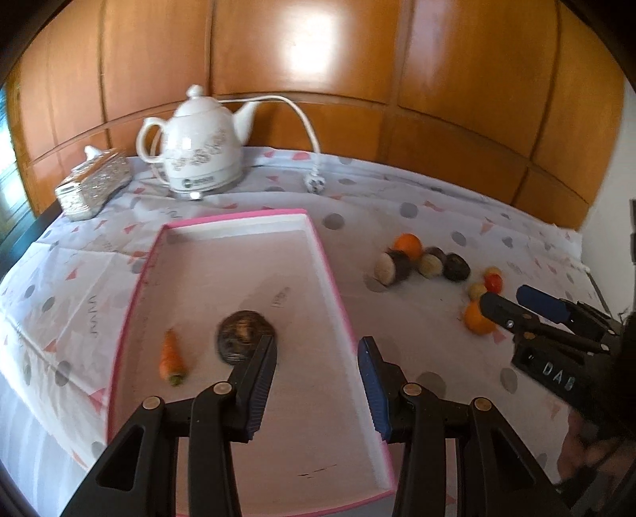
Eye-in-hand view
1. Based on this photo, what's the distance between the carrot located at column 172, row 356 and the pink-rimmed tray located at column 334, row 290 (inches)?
5.7
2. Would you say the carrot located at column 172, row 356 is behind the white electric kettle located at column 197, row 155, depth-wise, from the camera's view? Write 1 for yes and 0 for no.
0
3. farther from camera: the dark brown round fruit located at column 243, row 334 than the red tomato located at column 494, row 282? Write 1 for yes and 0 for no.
0
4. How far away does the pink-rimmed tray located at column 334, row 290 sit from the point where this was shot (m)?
0.206
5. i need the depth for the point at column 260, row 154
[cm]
44.5
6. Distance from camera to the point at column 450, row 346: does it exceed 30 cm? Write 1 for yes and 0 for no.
0
